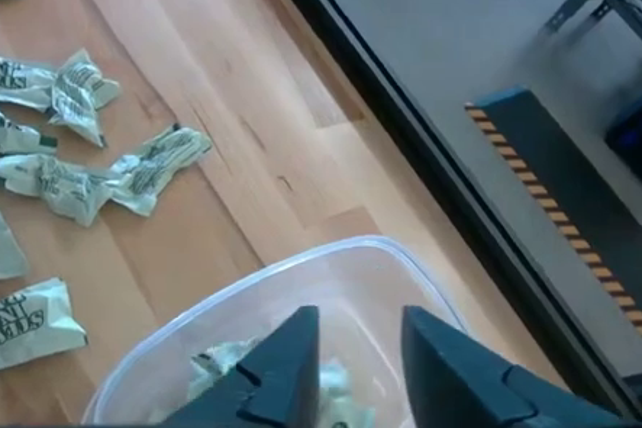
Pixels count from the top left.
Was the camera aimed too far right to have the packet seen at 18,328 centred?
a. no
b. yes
b
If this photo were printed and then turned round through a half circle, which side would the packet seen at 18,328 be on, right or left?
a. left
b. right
b
